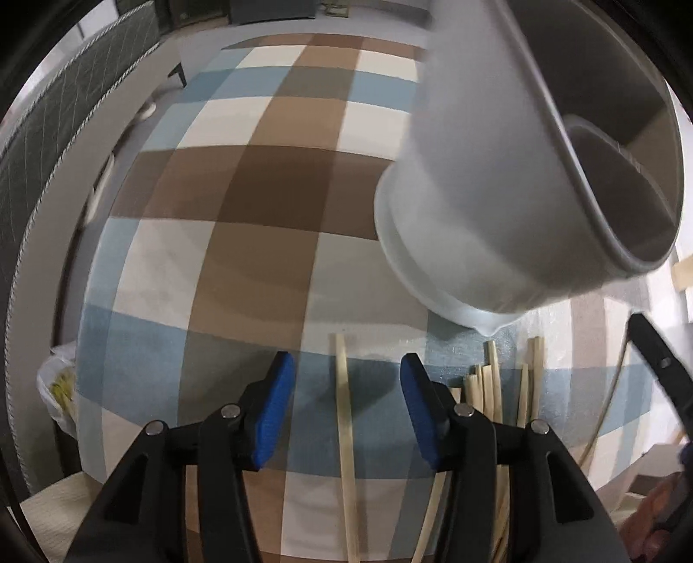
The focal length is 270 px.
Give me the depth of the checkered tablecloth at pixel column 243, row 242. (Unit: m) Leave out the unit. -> 0.148
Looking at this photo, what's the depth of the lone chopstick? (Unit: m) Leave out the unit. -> 0.130
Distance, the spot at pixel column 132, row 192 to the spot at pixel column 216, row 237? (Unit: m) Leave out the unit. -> 0.103
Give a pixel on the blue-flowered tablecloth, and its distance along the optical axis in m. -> not in view
